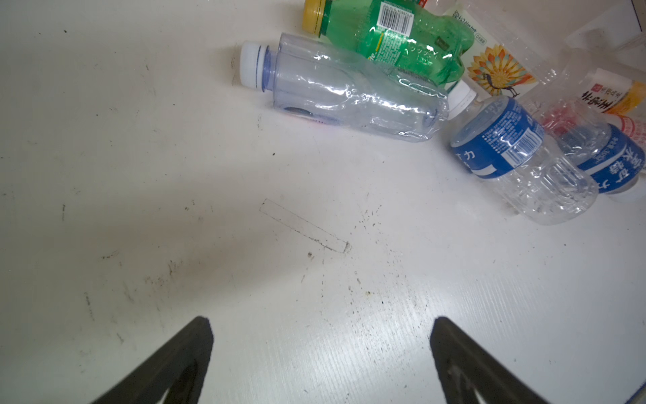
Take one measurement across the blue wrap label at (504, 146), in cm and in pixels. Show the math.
Physical size: about 4.4 cm
Edges: (487, 127), (520, 164)
Size in pixels = sqrt((520 - 487)^2 + (164 - 127)^2) = 50 px
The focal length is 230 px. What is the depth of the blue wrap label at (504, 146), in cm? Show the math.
Distance from the camera = focal length * physical size / size in pixels = 230 * 4.4 / 50 = 20.2 cm
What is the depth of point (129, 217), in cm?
17.5
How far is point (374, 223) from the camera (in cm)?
21.9
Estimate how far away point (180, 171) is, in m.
0.19
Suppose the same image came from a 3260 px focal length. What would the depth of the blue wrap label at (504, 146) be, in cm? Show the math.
Distance from the camera = focal length * physical size / size in pixels = 3260 * 4.4 / 50 = 286.9 cm
